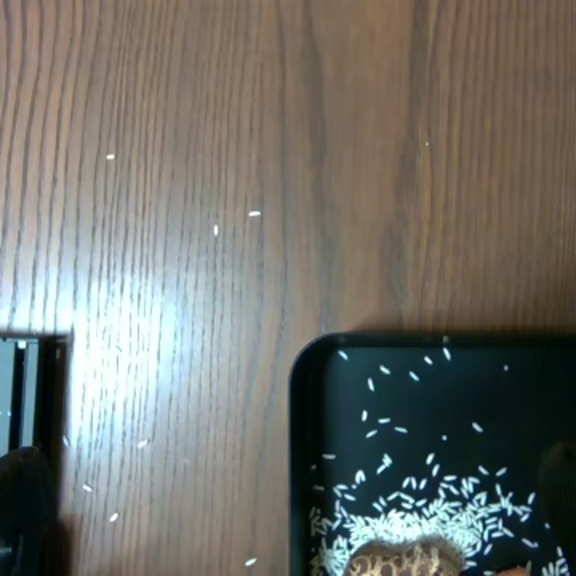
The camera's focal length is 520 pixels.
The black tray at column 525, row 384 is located 23.1 centimeters from the end effector's fingertips.
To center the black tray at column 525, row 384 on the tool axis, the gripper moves 12.7 centimeters right and 10.1 centimeters down.
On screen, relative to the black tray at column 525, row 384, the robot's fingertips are lower.
